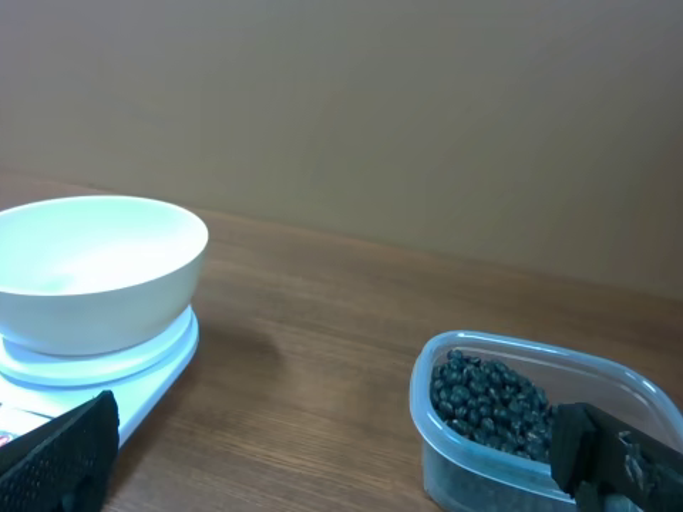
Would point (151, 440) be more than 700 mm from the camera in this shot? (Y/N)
N
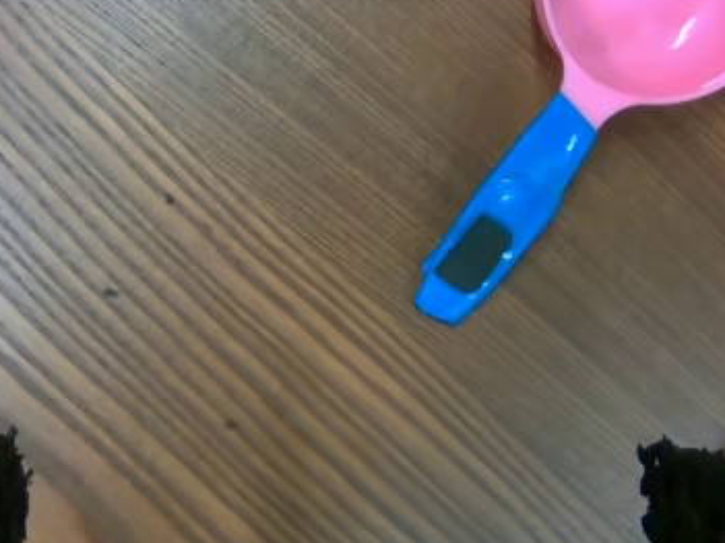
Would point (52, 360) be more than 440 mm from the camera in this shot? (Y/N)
N
